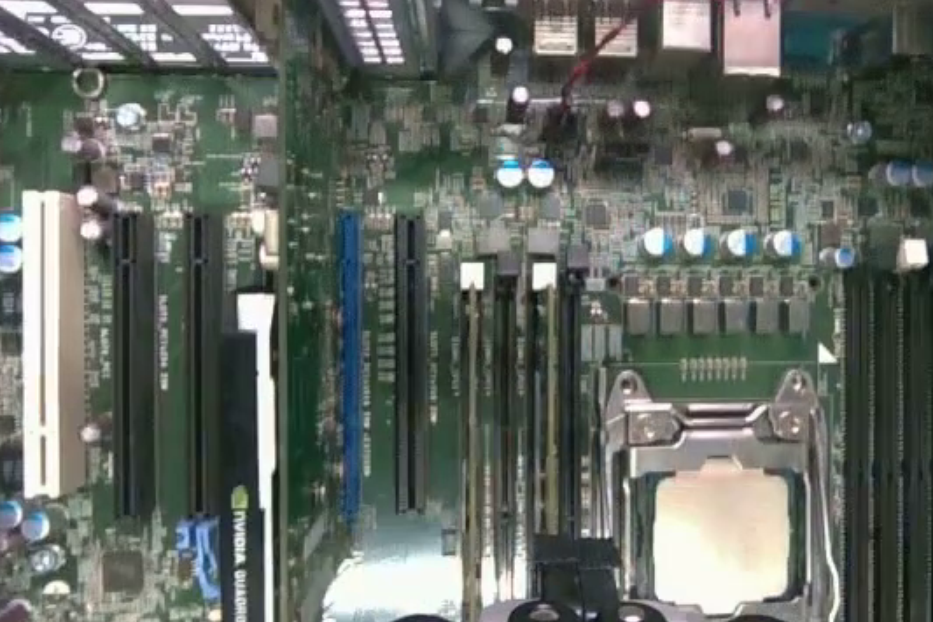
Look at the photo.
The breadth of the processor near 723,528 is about 4.4 centimeters.
